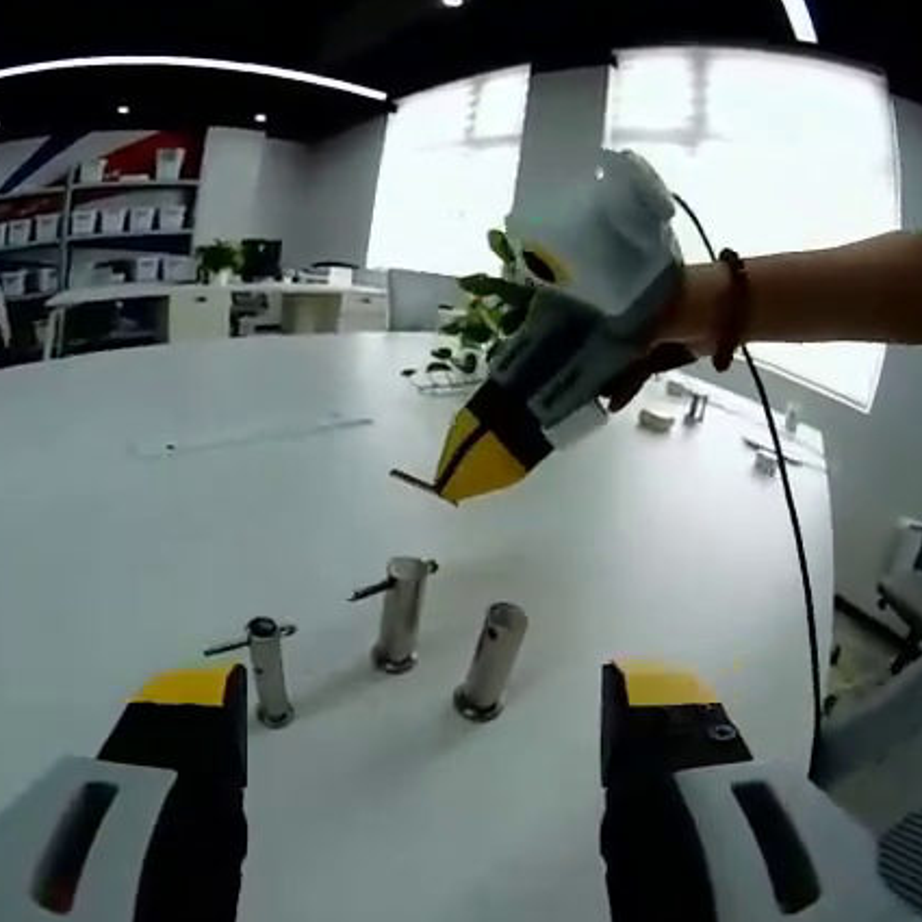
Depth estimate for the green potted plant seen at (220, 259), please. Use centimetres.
292.9
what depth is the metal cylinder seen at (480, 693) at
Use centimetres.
20.4
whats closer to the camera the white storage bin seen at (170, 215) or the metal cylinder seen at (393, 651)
metal cylinder
